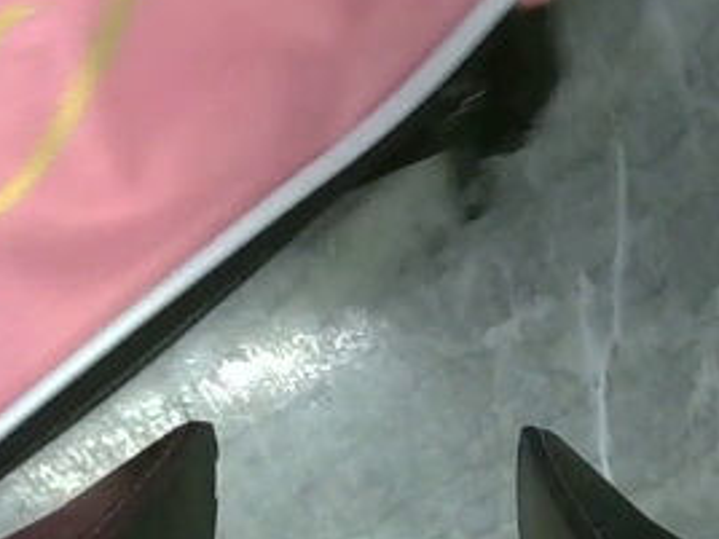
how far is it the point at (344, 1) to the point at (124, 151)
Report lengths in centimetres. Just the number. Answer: 4.3
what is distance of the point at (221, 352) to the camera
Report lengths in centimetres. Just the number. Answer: 18.2
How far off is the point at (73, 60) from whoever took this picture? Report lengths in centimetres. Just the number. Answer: 16.7
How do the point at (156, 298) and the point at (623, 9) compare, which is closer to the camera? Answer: point at (623, 9)
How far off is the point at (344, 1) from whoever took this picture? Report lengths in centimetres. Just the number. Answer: 15.9
